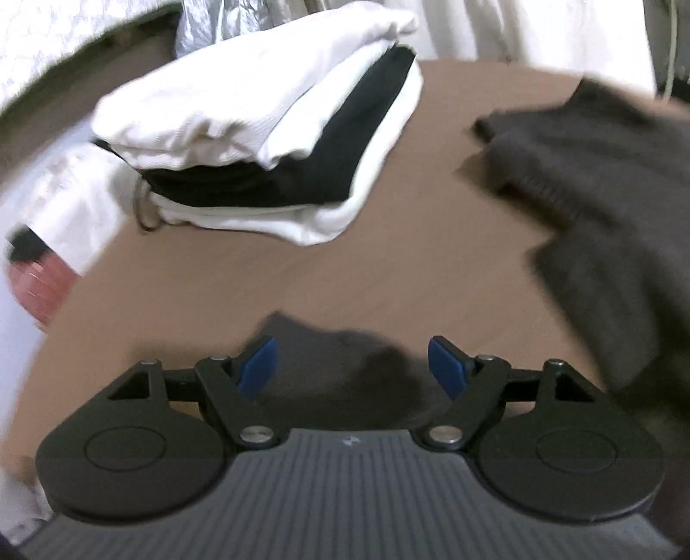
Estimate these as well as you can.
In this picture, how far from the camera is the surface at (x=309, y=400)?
Depth: 19.1cm.
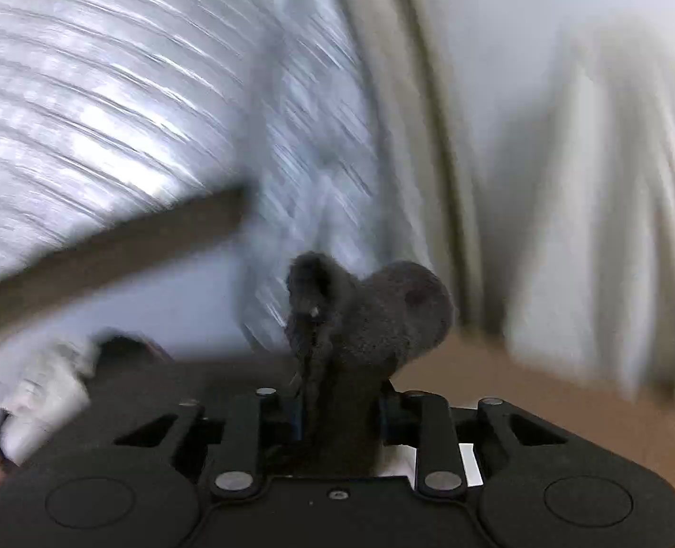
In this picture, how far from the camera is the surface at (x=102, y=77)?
Depth: 49.2cm.
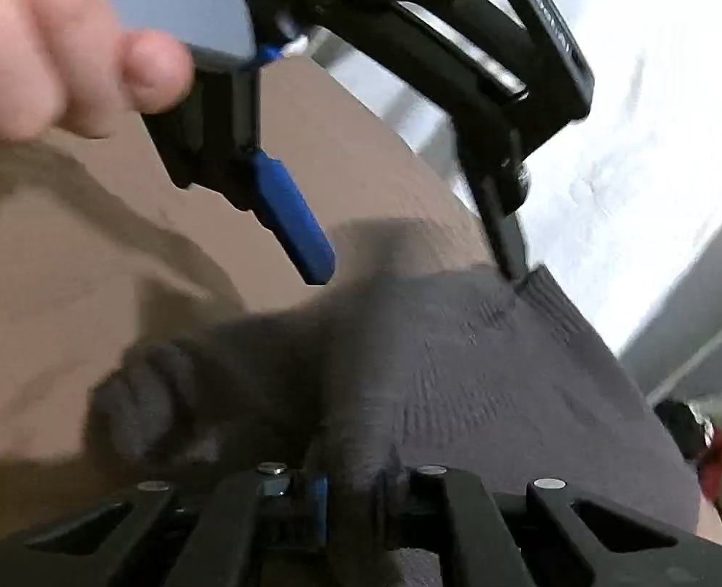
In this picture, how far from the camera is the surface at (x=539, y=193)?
Depth: 86.5cm.
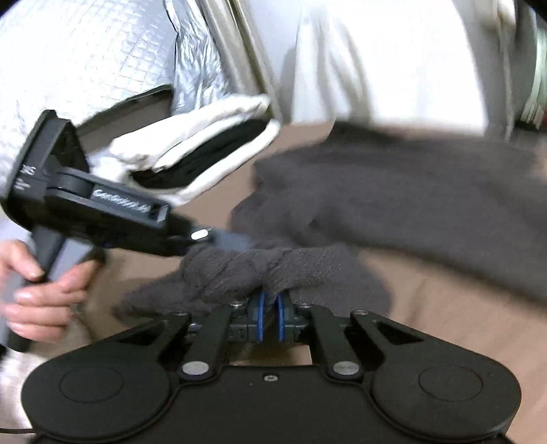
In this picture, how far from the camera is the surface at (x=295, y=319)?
Depth: 10.3cm.
